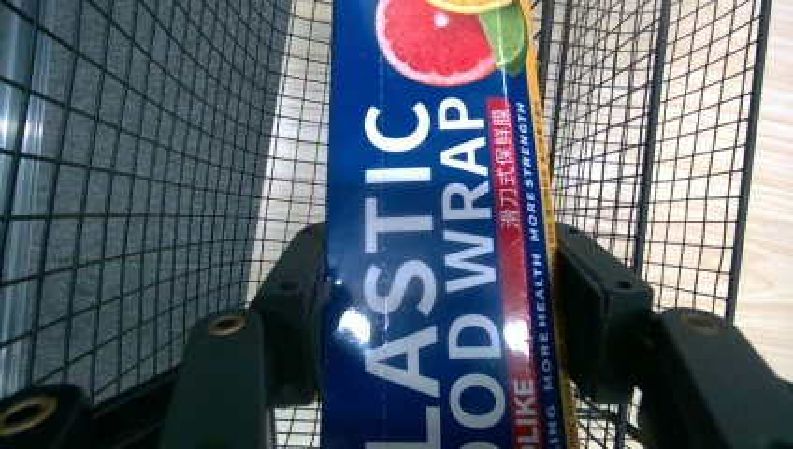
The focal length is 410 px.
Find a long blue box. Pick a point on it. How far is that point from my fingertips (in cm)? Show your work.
Where the fingertips would meet: pixel (431, 251), depth ≈ 11.4 cm
Long blue box: pixel (440, 232), depth ≈ 7.9 cm
Ahead = object depth − fingertip depth = 7.9 − 11.4 = -3.5 cm
Right of the fingertips ≈ -0.1 cm
Down from the fingertips ≈ -0.6 cm
Straight-line distance = √(ahead² + right² + down²) = √((-3.5)² + (-0.1)² + (-0.6)²) = 3.6 cm
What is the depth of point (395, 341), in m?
0.08
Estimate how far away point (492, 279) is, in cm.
7.8
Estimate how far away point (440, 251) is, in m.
0.08
